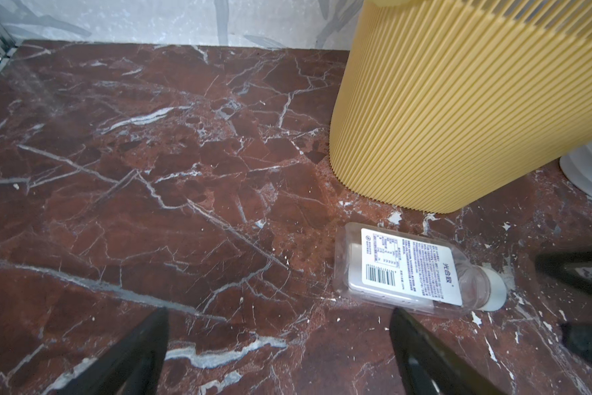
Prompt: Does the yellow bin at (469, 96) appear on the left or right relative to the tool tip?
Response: With the gripper as reference, the yellow bin at (469, 96) sits to the right.

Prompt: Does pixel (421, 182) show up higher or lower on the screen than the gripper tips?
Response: In the image, pixel (421, 182) appears higher than the gripper tips.

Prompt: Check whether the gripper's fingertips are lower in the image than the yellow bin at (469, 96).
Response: Yes.

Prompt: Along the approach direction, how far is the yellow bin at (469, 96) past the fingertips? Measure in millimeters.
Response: The approach depth from the fingertips to the yellow bin at (469, 96) is about 97 millimeters.

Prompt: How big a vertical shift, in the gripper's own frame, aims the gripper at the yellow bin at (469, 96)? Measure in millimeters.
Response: The up/down move of the end effector in its own frame that lines it up with the yellow bin at (469, 96) is 76 millimeters up.

